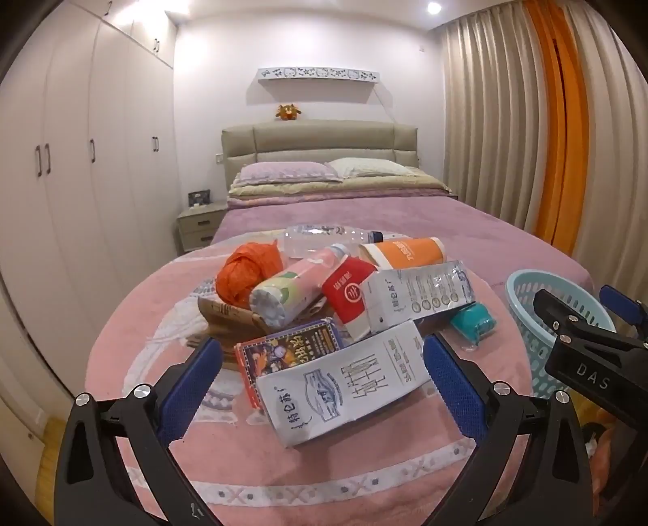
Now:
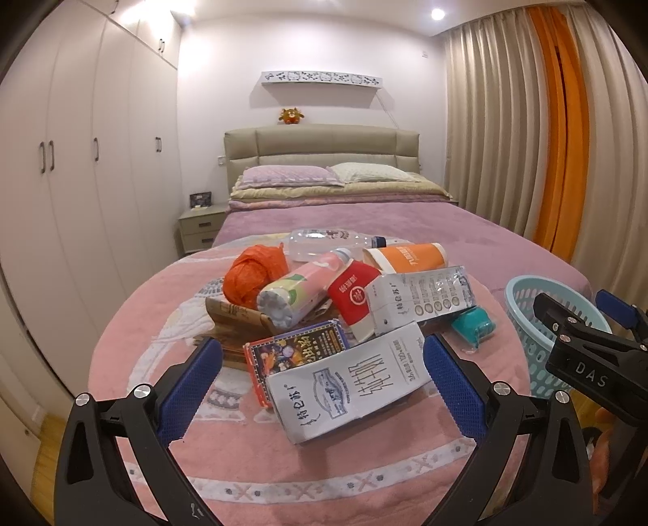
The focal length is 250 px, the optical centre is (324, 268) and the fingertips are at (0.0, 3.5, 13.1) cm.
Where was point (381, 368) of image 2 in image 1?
[375, 369]
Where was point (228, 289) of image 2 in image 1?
[221, 288]
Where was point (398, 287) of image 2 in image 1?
[394, 283]
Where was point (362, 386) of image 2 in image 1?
[356, 388]
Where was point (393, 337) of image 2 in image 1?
[388, 336]
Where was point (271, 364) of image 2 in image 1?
[263, 365]
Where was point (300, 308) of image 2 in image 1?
[293, 306]
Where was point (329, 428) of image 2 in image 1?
[321, 431]
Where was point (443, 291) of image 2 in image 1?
[441, 287]
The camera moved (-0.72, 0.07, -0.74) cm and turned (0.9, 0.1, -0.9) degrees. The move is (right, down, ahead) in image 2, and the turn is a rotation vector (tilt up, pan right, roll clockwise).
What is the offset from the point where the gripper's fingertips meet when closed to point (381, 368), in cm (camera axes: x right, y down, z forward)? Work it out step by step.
In image 1: (375, 369)
Lens distortion: small
With the camera's turn undone = (375, 369) rotated by (-0.9, -0.1, 0.9) degrees = (373, 374)
Disparity in x = 373 − 381 = -8 px, too small to triangulate
Depth ≈ 17.8 cm
Right of the camera ≈ 4.3 cm
Down from the camera ≈ 7.7 cm
Offset = (right, down, depth) − fingertips = (4.3, 7.7, 17.8) − (0.0, 3.5, 13.1) = (4.3, 4.2, 4.7) cm
Between the fingers? no
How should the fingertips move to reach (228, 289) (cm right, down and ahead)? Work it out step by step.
In image 1: (221, 288)
Lens distortion: small
With the camera's turn undone = (221, 288) rotated by (-0.9, -0.1, 0.9) degrees = (220, 290)
Disparity in x = 220 − 228 = -8 px, too small to triangulate
Depth ≈ 27.2 cm
Right of the camera ≈ -11.1 cm
Down from the camera ≈ 2.4 cm
Offset = (right, down, depth) − fingertips = (-11.1, 2.4, 27.2) − (0.0, 3.5, 13.1) = (-11.1, -1.1, 14.1) cm
Between the fingers? no
